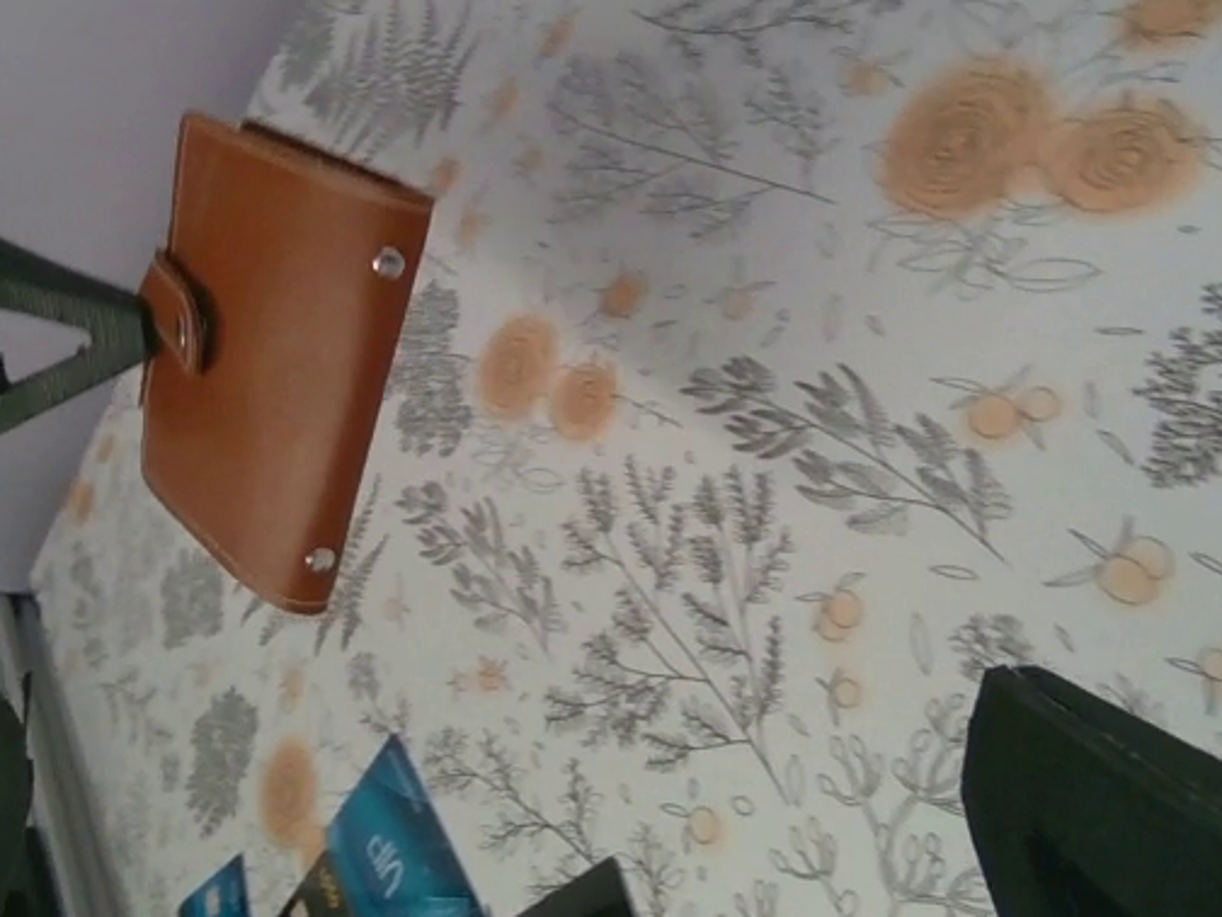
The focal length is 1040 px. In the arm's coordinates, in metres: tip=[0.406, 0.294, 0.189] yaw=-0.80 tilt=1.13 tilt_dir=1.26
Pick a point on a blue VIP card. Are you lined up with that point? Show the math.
Blue VIP card: at (406, 881)
Going straight down, the gripper lands at: (1156, 821)
Offset right in the picture: about -0.235 m
Offset up in the picture: about -0.009 m
Picture right, in the arm's axes = (cos(yaw), sin(yaw)) = (cos(-0.80), sin(-0.80)) = (0.697, -0.717)
Picture up, in the arm's axes = (-sin(yaw), cos(yaw)) = (0.717, 0.697)
Move = offset right * picture right + offset up * picture up = -0.235 * (0.697, -0.717) + (-0.009) * (0.717, 0.697) = (-0.170, 0.162) m
Target = tip + move = (0.406, 0.294) + (-0.170, 0.162) = (0.236, 0.456) m
Distance to move = sqrt((-0.170)^2 + 0.162^2) = 0.235 m
Lined up (within 0.02 m)? 0.235 >= 0.02, so no
